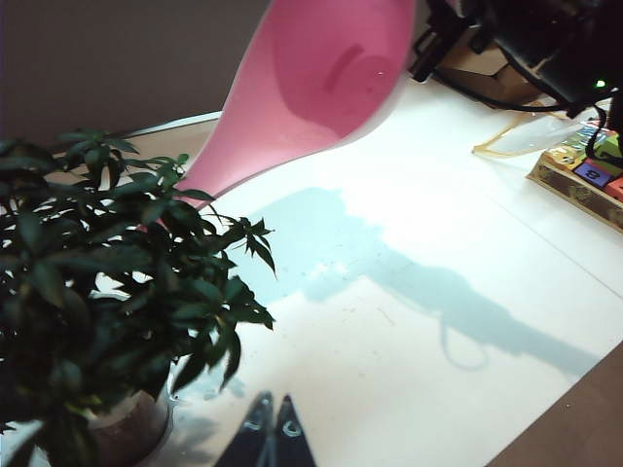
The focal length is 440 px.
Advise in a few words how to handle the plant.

Hold the pot, avoid crushing leaves

Which object lies further away from the lens, pixel column 274, row 70 or the colourful box at column 584, row 174? Answer in a sentence.

Comparing pixel column 274, row 70 with the colourful box at column 584, row 174, the object at greater depth is the colourful box at column 584, row 174.

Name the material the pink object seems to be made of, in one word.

Plastic

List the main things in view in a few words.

Leafy plant, pink watering can, tabletop, colourful blocks, robot arm

How far off is pixel column 23, row 274 from whoever took this picture? Answer in a sentence.

Looking through the camera, pixel column 23, row 274 is about 18.0 centimeters away.

